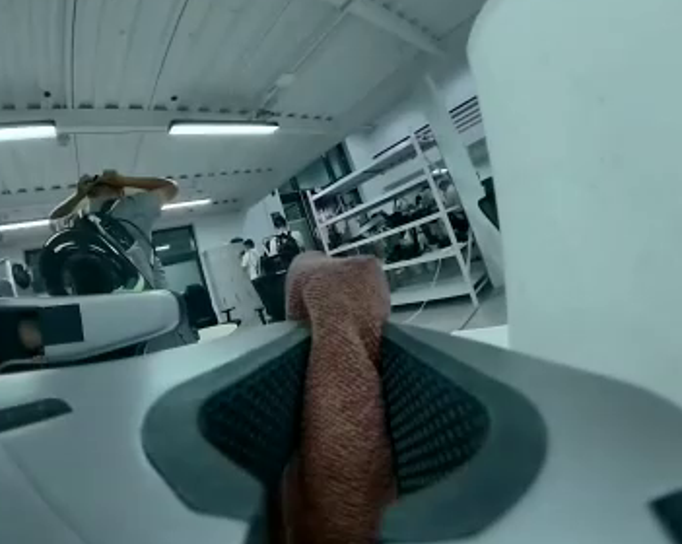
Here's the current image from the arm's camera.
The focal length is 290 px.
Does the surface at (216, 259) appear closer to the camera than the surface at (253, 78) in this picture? no
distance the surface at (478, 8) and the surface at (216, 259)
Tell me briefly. approx 5.81 metres
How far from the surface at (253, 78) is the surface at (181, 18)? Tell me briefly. About 1.08 metres.
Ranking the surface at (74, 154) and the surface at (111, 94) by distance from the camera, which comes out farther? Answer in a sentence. The surface at (74, 154) is more distant.
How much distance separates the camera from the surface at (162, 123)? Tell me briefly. Estimated at 2.43 metres.
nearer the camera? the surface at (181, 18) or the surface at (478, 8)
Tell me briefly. the surface at (181, 18)
